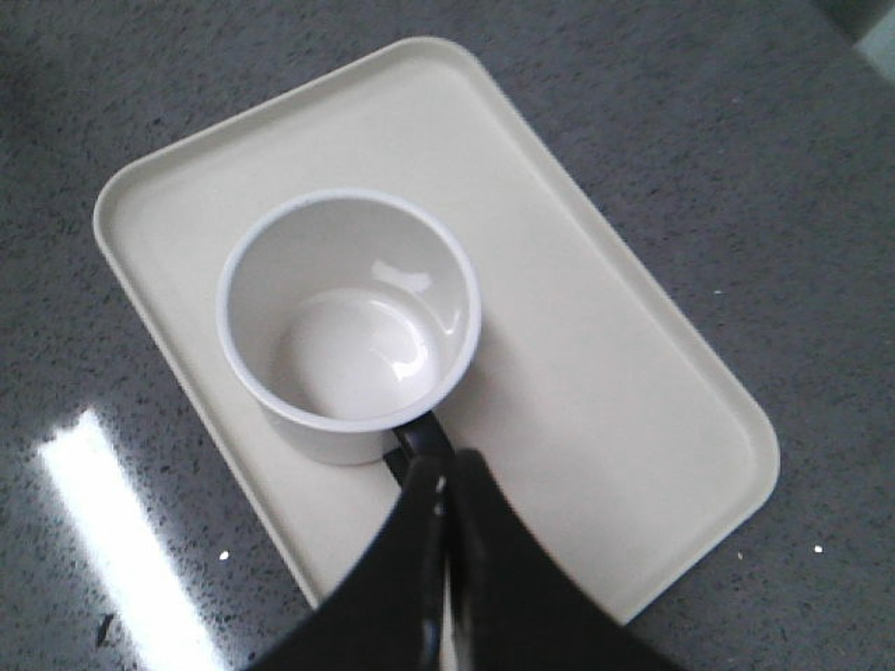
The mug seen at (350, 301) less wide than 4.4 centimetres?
no
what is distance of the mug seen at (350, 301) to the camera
Maybe 33.5 centimetres.
